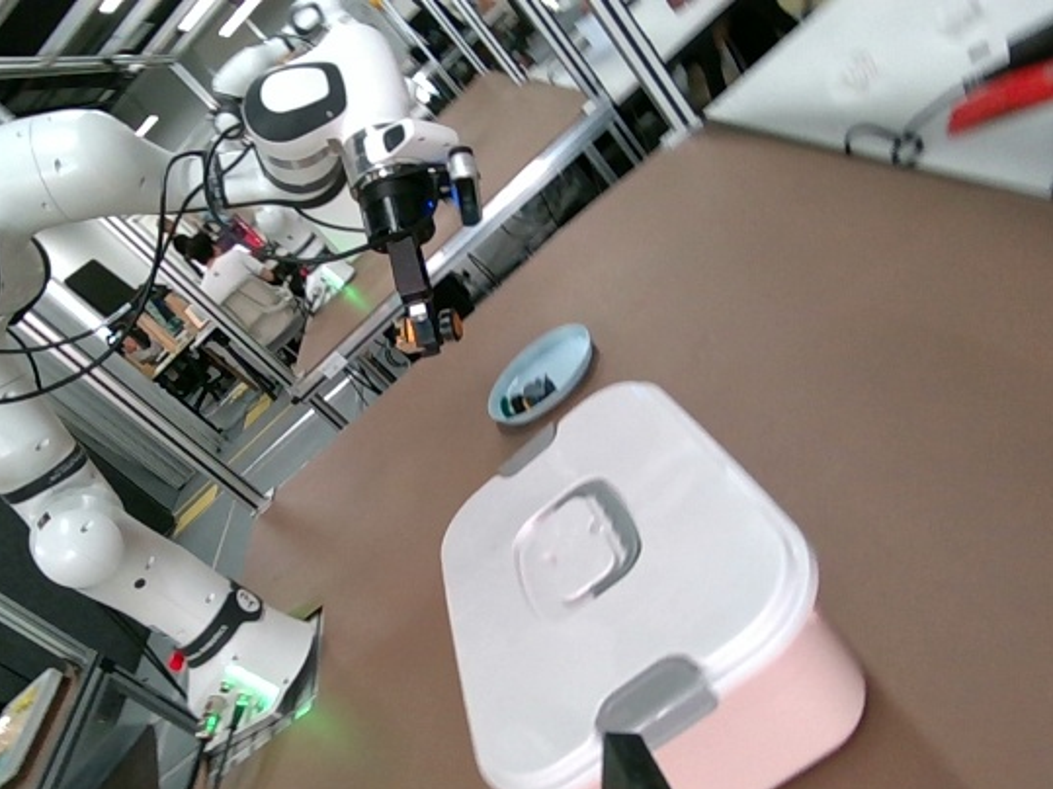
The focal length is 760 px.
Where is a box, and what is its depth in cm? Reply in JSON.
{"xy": [628, 588], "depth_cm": 47.2}
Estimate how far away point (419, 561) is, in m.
1.022
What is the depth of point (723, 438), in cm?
75.2
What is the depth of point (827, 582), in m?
0.561
